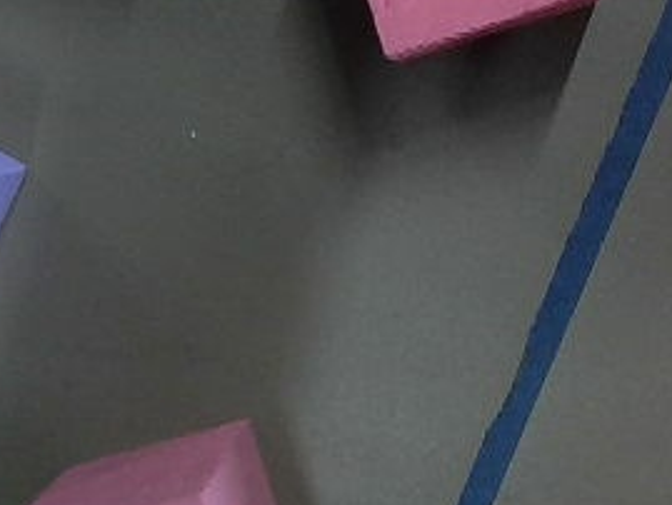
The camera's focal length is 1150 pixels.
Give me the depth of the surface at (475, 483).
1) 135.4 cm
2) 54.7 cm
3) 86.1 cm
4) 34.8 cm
4

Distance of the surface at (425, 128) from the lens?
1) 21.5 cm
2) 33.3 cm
2

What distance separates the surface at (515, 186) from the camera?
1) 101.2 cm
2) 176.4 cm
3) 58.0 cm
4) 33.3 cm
4

